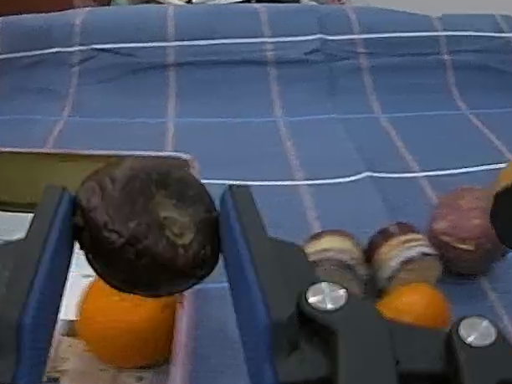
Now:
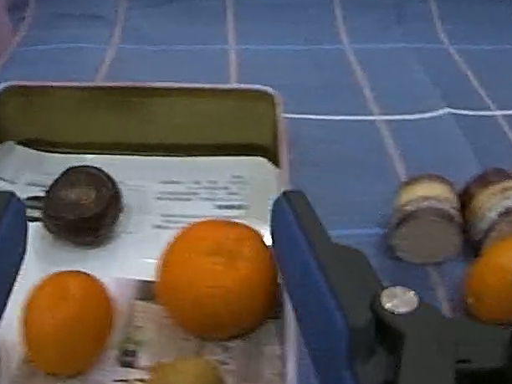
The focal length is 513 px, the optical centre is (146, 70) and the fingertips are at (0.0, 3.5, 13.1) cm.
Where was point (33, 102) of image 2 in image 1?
out of view
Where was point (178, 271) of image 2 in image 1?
[99, 309]
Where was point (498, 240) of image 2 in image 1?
[400, 285]
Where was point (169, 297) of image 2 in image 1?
[90, 333]
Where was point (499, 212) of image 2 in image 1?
[400, 261]
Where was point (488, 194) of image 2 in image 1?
[391, 245]
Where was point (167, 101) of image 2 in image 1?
[103, 167]
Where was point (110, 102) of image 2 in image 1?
[53, 167]
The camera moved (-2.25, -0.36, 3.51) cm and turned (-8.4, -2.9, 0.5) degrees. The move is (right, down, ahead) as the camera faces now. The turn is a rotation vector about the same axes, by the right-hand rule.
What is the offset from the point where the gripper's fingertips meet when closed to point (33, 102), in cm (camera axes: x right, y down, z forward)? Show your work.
Match in image 1: out of view, so can't triangulate
Depth by eye ≈ 27.4 cm
Right of the camera = (x − centre x) × depth / focal length = (33 − 146) × 27.4 / 513 = -6.0 cm
Down from the camera = (y − centre y) × depth / focal length = (102 − 70) × 27.4 / 513 = 1.7 cm
From the fingertips = (right, down, depth) − fingertips = (-6.0, 1.7, 27.4) − (0.0, 3.5, 13.1) = (-6.0, -1.8, 14.3) cm
Between the fingers? no
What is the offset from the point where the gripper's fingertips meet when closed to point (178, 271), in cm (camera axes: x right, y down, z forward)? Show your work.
Match in image 1: (99, 309)
Lens distortion: too large to triangulate
Depth by eye ≈ 17.2 cm
Right of the camera ≈ 1.1 cm
Down from the camera ≈ 7.1 cm
From the fingertips = (right, down, depth) − fingertips = (1.1, 7.1, 17.2) − (0.0, 3.5, 13.1) = (1.1, 3.6, 4.1) cm
Between the fingers? no
